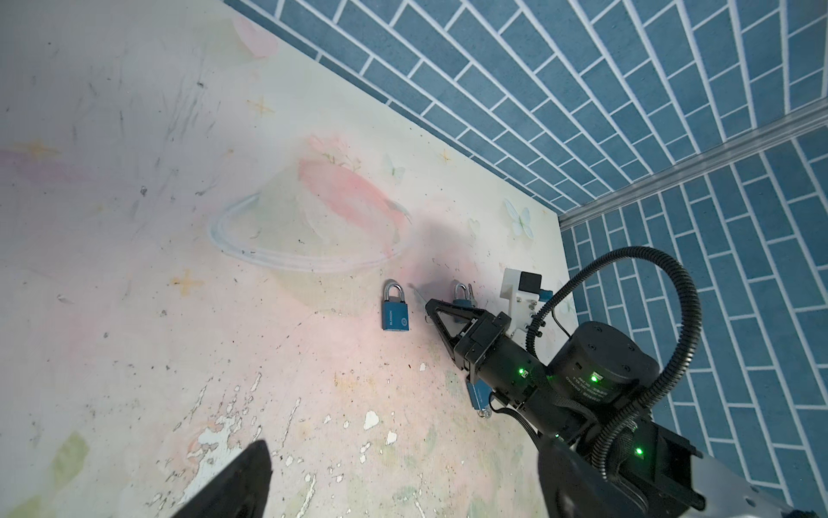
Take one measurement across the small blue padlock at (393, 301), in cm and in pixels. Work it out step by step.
Physical size ≈ 6.6 cm
Edge pixels: (392, 281), (395, 330)
Size in the image = sqrt((395 - 392)^2 + (330 - 281)^2) = 49 px
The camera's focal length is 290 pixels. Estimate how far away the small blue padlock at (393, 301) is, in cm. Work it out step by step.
Depth = focal length * physical size / size in the image = 290 * 6.6 / 49 = 39.1 cm
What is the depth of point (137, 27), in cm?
29.2
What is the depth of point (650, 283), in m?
0.699
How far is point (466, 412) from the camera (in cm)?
43.6
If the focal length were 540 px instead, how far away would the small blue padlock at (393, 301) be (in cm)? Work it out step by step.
Depth = focal length * physical size / size in the image = 540 * 6.6 / 49 = 72.7 cm
